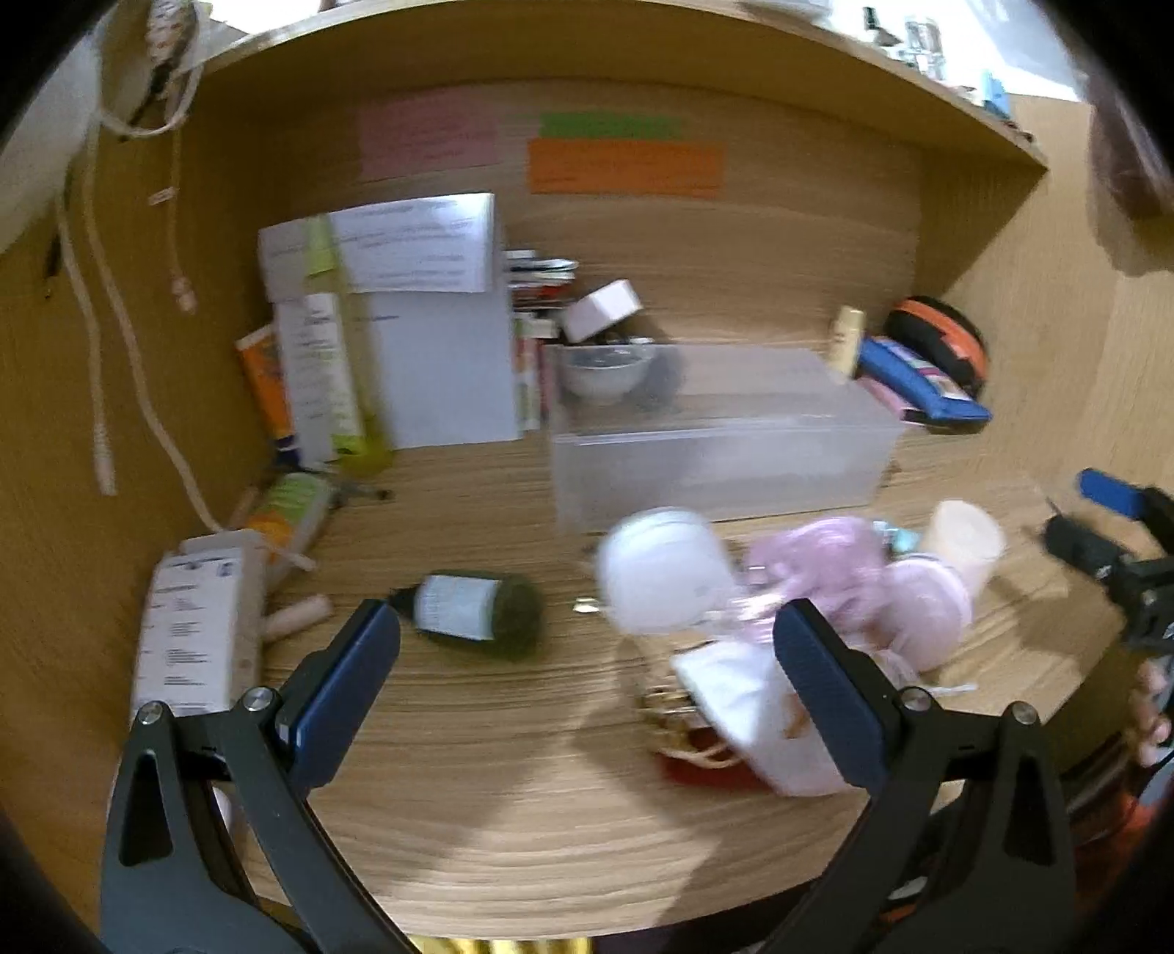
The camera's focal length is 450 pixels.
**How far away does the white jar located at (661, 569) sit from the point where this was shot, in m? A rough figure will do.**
~0.20 m

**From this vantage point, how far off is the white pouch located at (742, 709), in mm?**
~151 mm

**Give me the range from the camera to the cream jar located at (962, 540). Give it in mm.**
~180 mm

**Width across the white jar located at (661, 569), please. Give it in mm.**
~64 mm

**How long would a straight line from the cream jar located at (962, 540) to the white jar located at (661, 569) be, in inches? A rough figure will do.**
~7 in

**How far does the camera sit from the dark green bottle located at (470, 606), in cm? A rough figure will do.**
~19 cm

